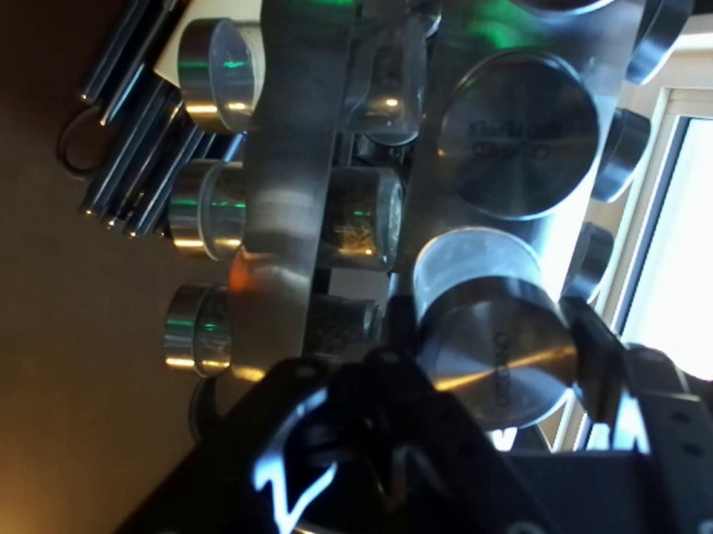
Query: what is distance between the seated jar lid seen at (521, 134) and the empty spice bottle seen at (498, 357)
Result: 69 mm
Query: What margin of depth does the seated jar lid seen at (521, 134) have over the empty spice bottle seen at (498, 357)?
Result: 23 mm
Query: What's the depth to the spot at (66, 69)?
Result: 480 mm
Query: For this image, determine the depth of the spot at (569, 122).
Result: 159 mm
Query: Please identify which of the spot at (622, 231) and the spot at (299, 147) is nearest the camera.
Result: the spot at (299, 147)
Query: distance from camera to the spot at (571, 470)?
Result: 89 mm
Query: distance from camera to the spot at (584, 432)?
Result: 612 mm
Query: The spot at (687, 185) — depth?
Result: 578 mm
